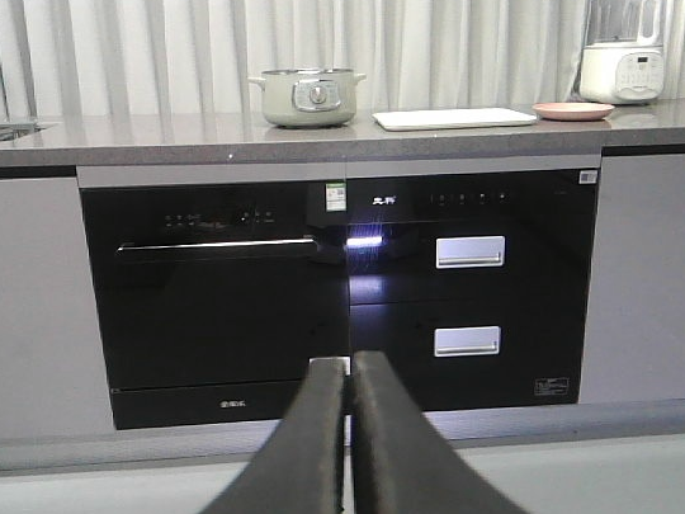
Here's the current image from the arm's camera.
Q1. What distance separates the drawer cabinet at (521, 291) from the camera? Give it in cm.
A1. 153.5 centimeters

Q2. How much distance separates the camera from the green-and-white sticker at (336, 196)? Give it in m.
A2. 1.423 meters

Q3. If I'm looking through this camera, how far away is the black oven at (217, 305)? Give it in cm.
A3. 148.4 centimeters

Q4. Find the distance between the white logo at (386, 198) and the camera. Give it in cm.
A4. 143.4 centimeters

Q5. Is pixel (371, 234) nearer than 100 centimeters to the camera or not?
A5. no

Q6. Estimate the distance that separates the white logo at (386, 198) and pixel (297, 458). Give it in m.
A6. 1.366 meters

